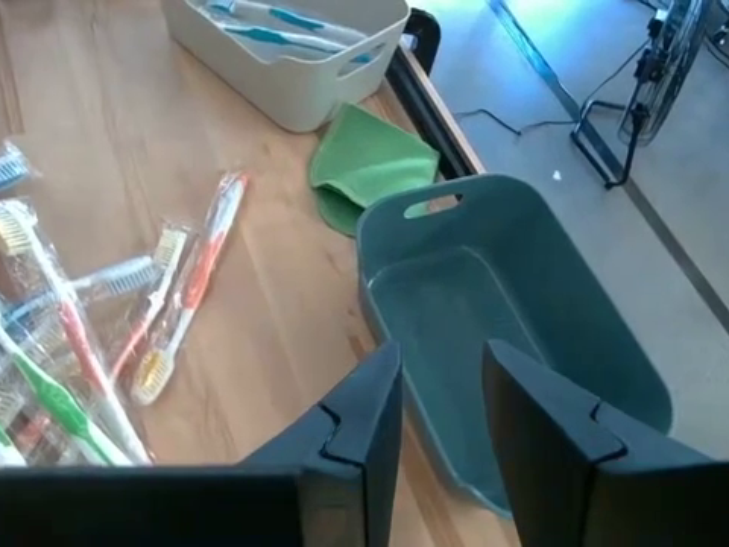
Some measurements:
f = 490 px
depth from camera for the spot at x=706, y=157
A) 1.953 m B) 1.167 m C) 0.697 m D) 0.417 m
A
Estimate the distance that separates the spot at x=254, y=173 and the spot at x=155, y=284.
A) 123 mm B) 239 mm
A
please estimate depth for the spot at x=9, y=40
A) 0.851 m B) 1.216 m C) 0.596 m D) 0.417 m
D
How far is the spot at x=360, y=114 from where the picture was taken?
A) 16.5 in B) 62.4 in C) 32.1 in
A
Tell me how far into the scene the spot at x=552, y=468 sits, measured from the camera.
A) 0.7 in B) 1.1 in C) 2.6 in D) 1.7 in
C
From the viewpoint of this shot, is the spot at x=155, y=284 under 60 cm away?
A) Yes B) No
A
